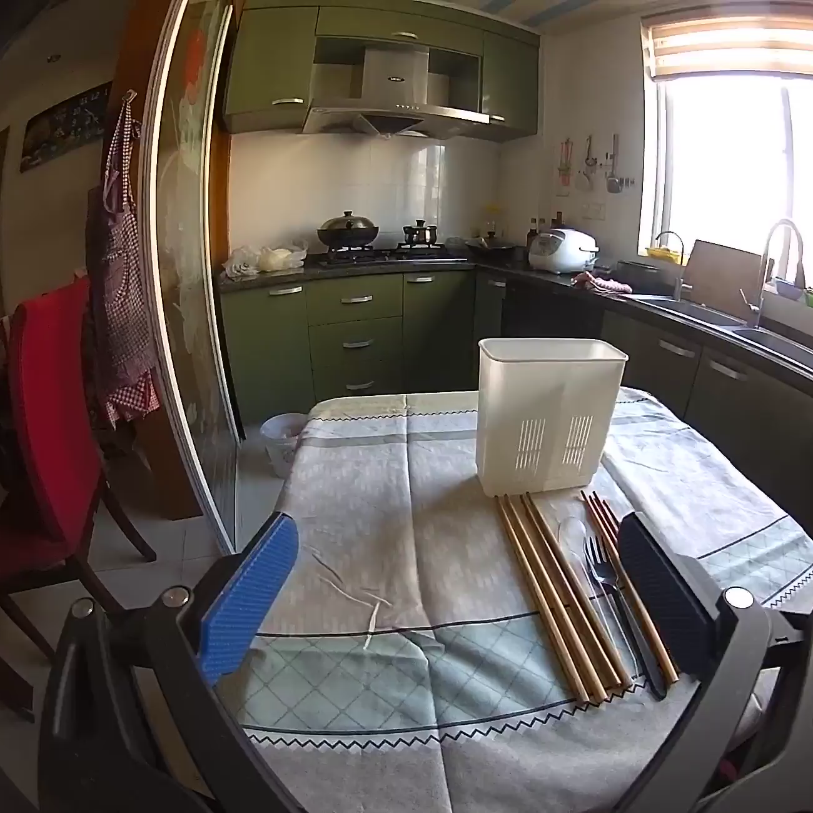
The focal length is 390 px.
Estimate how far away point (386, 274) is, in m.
1.72
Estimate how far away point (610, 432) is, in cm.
53.5
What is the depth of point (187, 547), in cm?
108.4
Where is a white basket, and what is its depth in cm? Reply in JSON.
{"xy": [548, 393], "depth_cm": 35.0}
